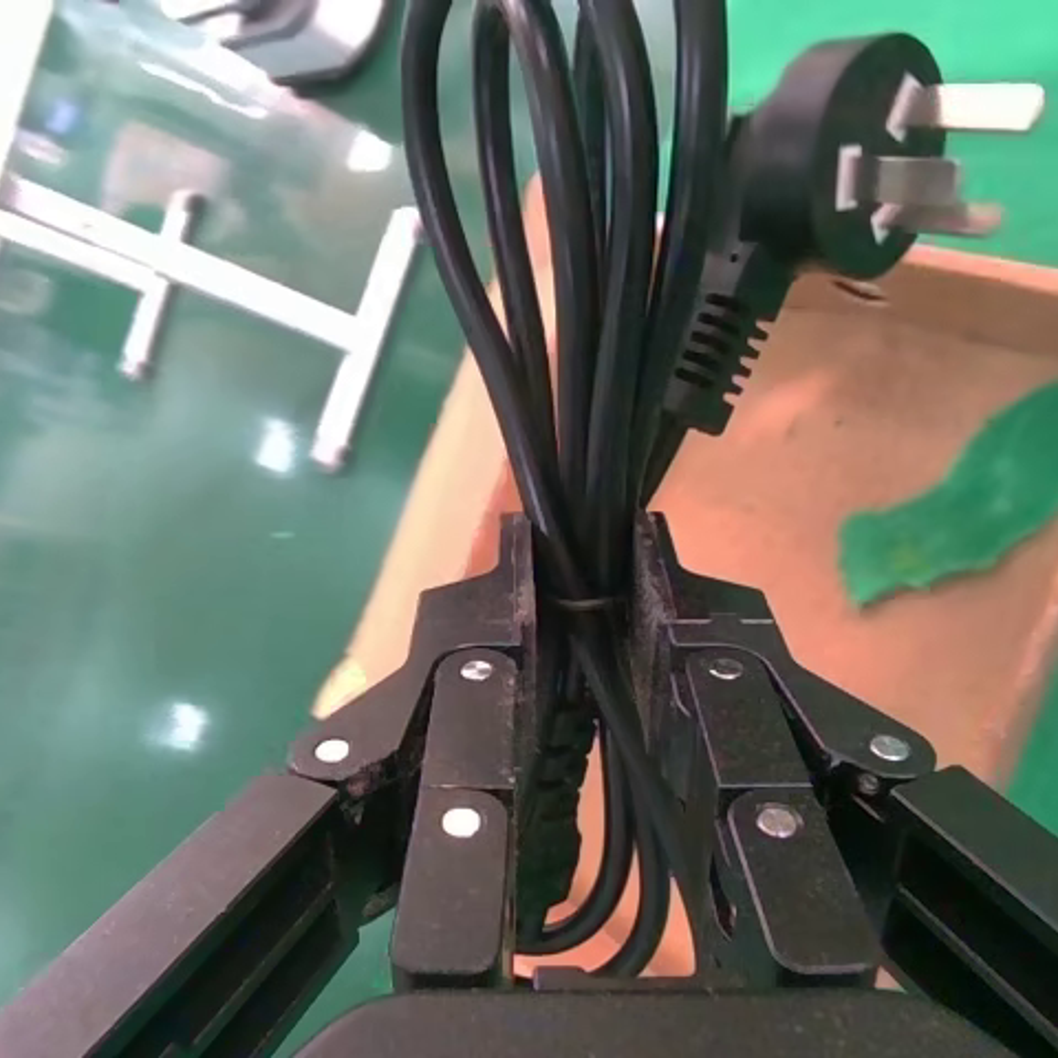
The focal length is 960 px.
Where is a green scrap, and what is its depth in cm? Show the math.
Position in the image: (977, 499)
Opposite edges: (964, 451), (1026, 539)
Size in pixels = √((1026 - 964)² + (539 - 451)²) = 108 px
True size ≈ 3.2 cm
Depth = focal length × true size / size in pixels = 960 × 3.2 / 108 = 28.4 cm
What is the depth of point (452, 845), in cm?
9.1
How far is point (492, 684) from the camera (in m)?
0.117
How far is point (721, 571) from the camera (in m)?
0.341
